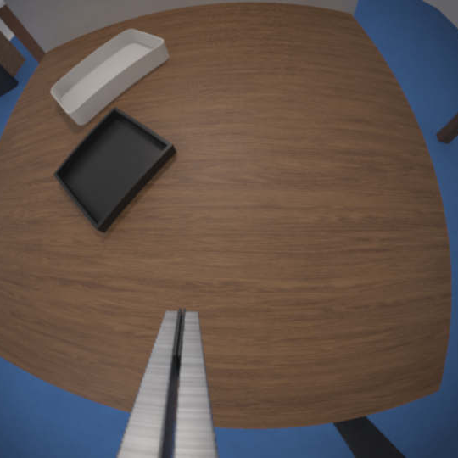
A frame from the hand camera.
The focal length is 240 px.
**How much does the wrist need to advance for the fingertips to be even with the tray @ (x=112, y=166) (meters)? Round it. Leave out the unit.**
0.34

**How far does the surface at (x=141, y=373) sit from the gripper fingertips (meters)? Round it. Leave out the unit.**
0.31

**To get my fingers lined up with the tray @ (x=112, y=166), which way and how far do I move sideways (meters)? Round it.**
0.16 left

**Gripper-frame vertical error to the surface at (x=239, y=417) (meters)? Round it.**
0.31 down

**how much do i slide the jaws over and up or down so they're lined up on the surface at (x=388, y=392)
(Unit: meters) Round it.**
0.31 right and 0.28 down

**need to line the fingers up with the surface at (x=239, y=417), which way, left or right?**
right

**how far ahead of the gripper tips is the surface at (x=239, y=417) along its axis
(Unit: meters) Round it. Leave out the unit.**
0.05

